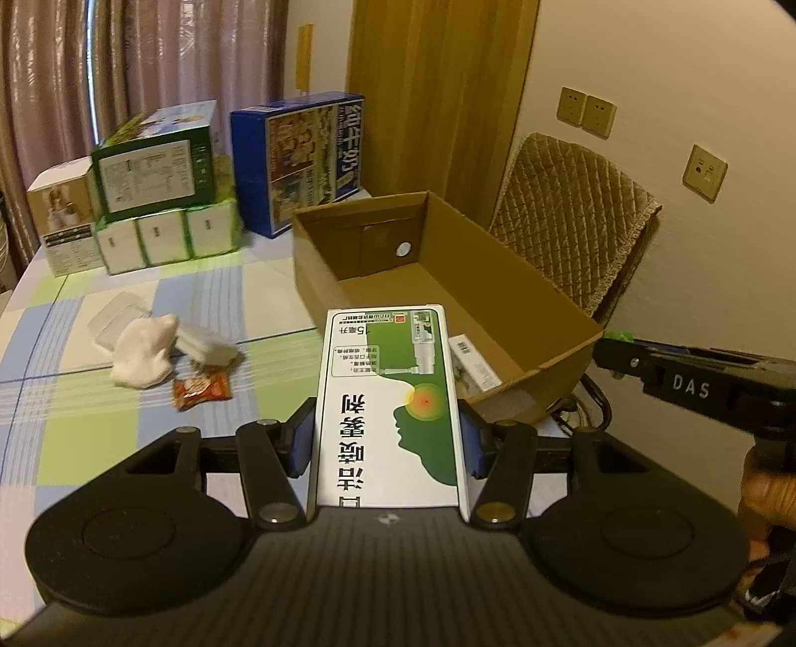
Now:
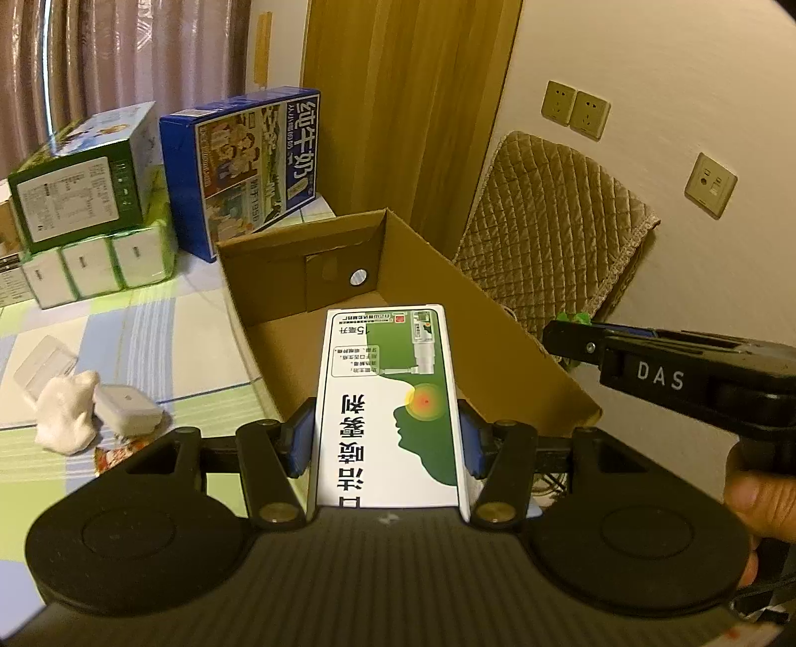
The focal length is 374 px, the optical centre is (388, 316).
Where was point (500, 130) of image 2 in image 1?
[521, 132]
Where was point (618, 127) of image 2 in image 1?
[623, 126]
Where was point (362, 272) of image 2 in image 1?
[407, 245]
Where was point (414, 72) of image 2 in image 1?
[444, 80]
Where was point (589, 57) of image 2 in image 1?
[597, 65]
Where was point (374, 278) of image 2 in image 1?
[416, 251]
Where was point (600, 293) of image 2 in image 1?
[611, 273]
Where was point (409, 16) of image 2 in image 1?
[438, 31]
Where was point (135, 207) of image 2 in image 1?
[210, 186]
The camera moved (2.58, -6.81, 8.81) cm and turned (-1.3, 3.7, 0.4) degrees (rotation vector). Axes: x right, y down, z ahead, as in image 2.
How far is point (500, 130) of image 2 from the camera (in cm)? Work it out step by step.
Same point in image 1: (521, 132)
Lens distortion: too large to triangulate
Estimated depth ≈ 83.8 cm
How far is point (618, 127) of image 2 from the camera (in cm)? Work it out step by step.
Same point in image 1: (623, 126)
Lens distortion: too large to triangulate
Estimated depth ≈ 56.1 cm
